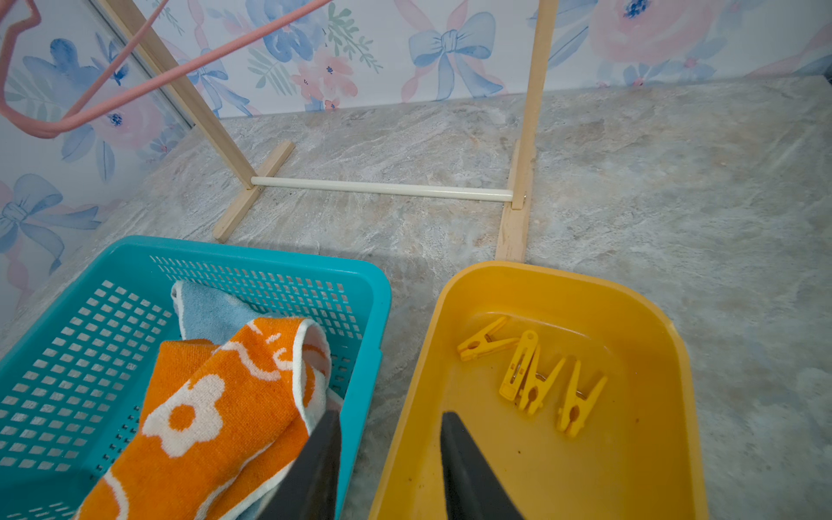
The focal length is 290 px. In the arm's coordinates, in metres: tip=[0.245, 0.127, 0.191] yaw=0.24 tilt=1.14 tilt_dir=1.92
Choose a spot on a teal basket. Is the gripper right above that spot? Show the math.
Teal basket: pixel (76, 371)
Going straight down, the gripper lands at: (449, 472)
Offset right in the picture: about -0.383 m
Offset up in the picture: about 0.080 m
Picture right, in the arm's axes = (cos(yaw), sin(yaw)) = (cos(0.24), sin(0.24)) = (0.971, 0.238)
Picture up, in the arm's axes = (-sin(yaw), cos(yaw)) = (-0.238, 0.971)
Move = offset right * picture right + offset up * picture up = -0.383 * (0.971, 0.238) + 0.080 * (-0.238, 0.971) = (-0.391, -0.013) m
New position = tip + move = (0.245, 0.127) + (-0.391, -0.013) = (-0.146, 0.114) m
Length of the move = sqrt((-0.391)^2 + (-0.013)^2) = 0.391 m
Lined up (within 0.02 m)? 0.391 >= 0.02, so no
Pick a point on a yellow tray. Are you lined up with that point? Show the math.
Yellow tray: pixel (628, 470)
Going straight down, the gripper lands at: (449, 472)
Offset right in the picture: about 0.127 m
Offset up in the picture: about 0.001 m
Picture right, in the arm's axes = (cos(yaw), sin(yaw)) = (cos(0.24), sin(0.24)) = (0.971, 0.238)
Picture up, in the arm's axes = (-sin(yaw), cos(yaw)) = (-0.238, 0.971)
Move = offset right * picture right + offset up * picture up = 0.127 * (0.971, 0.238) + 0.001 * (-0.238, 0.971) = (0.123, 0.031) m
New position = tip + move = (0.245, 0.127) + (0.123, 0.031) = (0.368, 0.158) m
Length of the move = sqrt(0.123^2 + 0.031^2) = 0.127 m
Lined up (within 0.02 m)? 0.127 >= 0.02, so no
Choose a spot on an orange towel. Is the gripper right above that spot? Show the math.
Orange towel: pixel (235, 401)
Going straight down, the gripper lands at: (449, 472)
Offset right in the picture: about -0.143 m
Offset up in the picture: about 0.034 m
Picture right, in the arm's axes = (cos(yaw), sin(yaw)) = (cos(0.24), sin(0.24)) = (0.971, 0.238)
Picture up, in the arm's axes = (-sin(yaw), cos(yaw)) = (-0.238, 0.971)
Move = offset right * picture right + offset up * picture up = -0.143 * (0.971, 0.238) + 0.034 * (-0.238, 0.971) = (-0.147, -0.001) m
New position = tip + move = (0.245, 0.127) + (-0.147, -0.001) = (0.098, 0.126) m
Length of the move = sqrt((-0.147)^2 + (-0.001)^2) = 0.147 m
Lined up (within 0.02 m)? 0.147 >= 0.02, so no
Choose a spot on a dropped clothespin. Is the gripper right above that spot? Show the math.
Dropped clothespin: pixel (527, 351)
Going straight down, the gripper lands at: (449, 472)
Offset right in the picture: about 0.075 m
Offset up in the picture: about 0.077 m
Picture right, in the arm's axes = (cos(yaw), sin(yaw)) = (cos(0.24), sin(0.24)) = (0.971, 0.238)
Picture up, in the arm's axes = (-sin(yaw), cos(yaw)) = (-0.238, 0.971)
Move = offset right * picture right + offset up * picture up = 0.075 * (0.971, 0.238) + 0.077 * (-0.238, 0.971) = (0.054, 0.093) m
New position = tip + move = (0.245, 0.127) + (0.054, 0.093) = (0.299, 0.220) m
Length of the move = sqrt(0.054^2 + 0.093^2) = 0.108 m
Lined up (within 0.02 m)? 0.108 >= 0.02, so no
